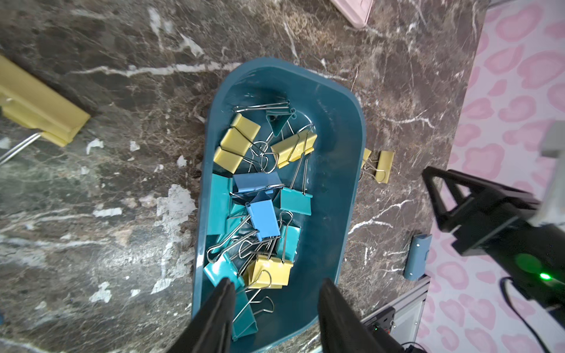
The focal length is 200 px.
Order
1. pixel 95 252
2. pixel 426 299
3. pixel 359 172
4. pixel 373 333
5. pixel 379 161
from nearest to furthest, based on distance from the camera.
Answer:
pixel 95 252, pixel 359 172, pixel 379 161, pixel 373 333, pixel 426 299

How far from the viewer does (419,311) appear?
2.062ft

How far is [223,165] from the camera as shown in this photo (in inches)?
7.38

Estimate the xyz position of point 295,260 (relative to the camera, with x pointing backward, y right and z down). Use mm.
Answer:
(-275, 26, 110)

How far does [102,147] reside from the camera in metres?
0.15

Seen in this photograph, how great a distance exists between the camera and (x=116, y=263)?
172 millimetres

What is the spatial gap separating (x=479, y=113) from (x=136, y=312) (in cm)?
81.4

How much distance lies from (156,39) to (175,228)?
0.501 ft

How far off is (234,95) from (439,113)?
1.538 feet

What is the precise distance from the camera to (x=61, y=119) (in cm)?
12.3

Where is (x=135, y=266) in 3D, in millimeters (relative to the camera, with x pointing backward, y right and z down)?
(-180, -128, 77)

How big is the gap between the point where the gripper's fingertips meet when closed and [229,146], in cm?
12.8

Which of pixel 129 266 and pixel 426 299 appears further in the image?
pixel 426 299

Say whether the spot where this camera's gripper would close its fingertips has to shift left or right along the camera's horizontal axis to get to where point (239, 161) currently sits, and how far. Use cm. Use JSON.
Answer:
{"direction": "left", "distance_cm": 3.4}

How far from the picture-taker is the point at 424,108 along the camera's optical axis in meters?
0.40

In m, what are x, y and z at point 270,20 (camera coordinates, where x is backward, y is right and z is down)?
(-0.201, -0.005, -0.148)

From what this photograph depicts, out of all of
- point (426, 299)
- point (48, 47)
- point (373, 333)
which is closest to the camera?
point (48, 47)

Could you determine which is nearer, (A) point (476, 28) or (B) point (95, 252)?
(B) point (95, 252)

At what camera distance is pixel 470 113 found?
0.55 metres

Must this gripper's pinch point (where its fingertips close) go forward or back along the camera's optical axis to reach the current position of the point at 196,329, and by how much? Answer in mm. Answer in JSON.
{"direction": "back", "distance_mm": 37}

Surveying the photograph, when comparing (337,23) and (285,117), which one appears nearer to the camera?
(285,117)

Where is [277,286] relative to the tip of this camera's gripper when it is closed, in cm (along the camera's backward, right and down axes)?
(-15.1, 0.2, 7.8)

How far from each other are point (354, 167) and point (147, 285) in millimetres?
236

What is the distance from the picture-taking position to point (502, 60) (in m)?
0.50

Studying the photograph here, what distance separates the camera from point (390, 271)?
0.46m

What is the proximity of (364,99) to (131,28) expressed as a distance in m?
0.28

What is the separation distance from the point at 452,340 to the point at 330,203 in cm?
71.4
